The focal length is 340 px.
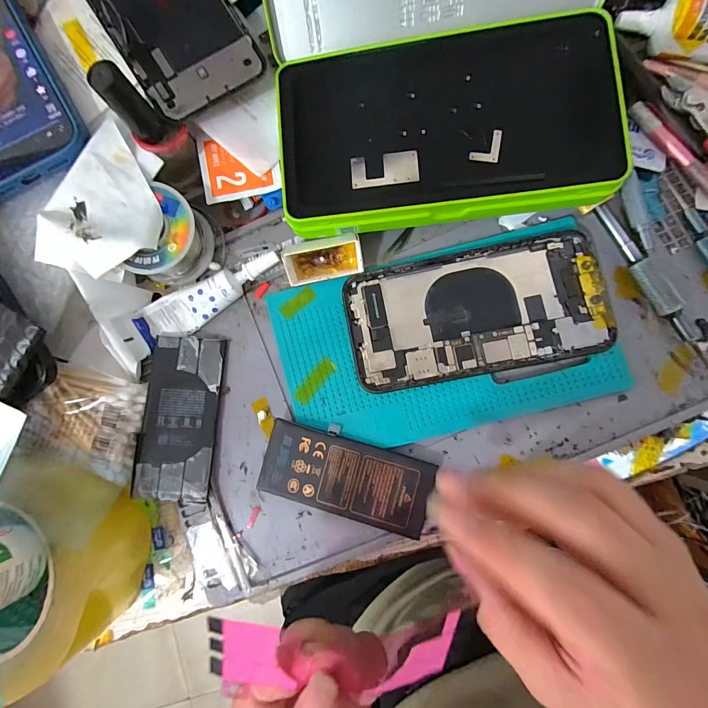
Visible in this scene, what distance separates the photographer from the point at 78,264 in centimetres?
19.3

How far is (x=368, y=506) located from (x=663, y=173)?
0.909 ft

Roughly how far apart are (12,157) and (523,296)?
1.008 ft

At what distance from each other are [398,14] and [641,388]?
10.40 inches

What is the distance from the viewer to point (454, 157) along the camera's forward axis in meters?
0.197

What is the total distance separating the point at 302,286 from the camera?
21.9 cm

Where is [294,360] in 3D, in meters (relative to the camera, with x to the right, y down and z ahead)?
(-0.038, 0.004, 0.216)

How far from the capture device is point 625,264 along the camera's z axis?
20.6 cm

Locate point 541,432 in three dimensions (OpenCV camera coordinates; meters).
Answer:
(0.112, 0.047, 0.202)

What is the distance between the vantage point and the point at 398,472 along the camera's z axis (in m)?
0.198

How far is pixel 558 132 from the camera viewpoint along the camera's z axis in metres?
0.189

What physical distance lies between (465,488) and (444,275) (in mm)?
125

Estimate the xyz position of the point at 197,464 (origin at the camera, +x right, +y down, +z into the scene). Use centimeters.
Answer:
(-9.6, 6.8, 20.9)

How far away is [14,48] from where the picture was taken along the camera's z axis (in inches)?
7.60

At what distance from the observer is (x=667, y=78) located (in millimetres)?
202

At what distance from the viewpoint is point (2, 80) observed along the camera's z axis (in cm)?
19.5

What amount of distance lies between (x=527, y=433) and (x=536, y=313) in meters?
0.072

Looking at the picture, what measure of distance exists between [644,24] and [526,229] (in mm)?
138
